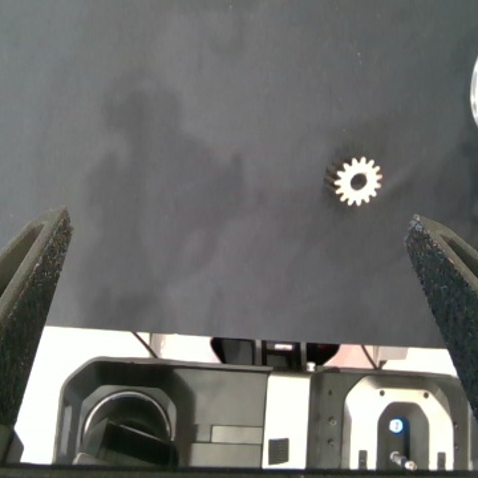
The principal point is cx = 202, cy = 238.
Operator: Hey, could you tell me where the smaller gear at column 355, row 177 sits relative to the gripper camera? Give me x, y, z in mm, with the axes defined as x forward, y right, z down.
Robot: (375, 132, -53)
